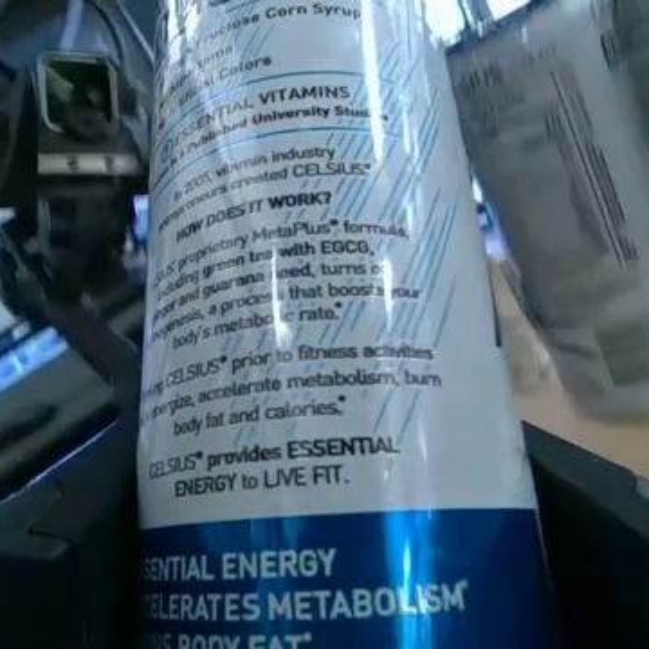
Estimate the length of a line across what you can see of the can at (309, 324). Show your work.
Physical size ≈ 4.8 cm
Edge pixels: (146, 324), (494, 324)
Size in pixels = 494 - 146 = 348 px
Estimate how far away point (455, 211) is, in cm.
8.1
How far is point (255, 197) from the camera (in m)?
0.076
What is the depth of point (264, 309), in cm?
7.1
